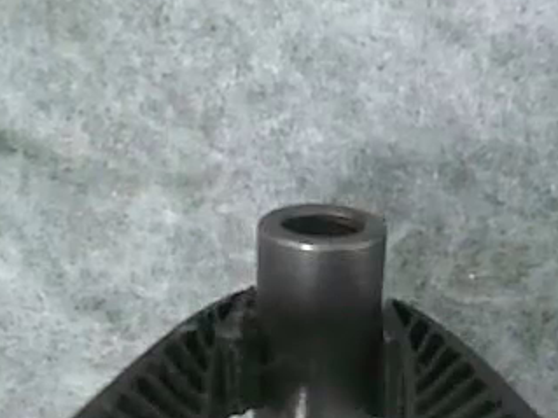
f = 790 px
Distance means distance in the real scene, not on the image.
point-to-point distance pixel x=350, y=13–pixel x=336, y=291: 2 inches
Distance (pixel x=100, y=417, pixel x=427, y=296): 3 inches
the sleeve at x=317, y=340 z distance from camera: 5 inches
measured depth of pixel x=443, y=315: 6 inches
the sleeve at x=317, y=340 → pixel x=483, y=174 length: 2 inches
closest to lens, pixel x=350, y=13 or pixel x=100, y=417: pixel x=100, y=417
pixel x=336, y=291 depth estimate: 5 inches
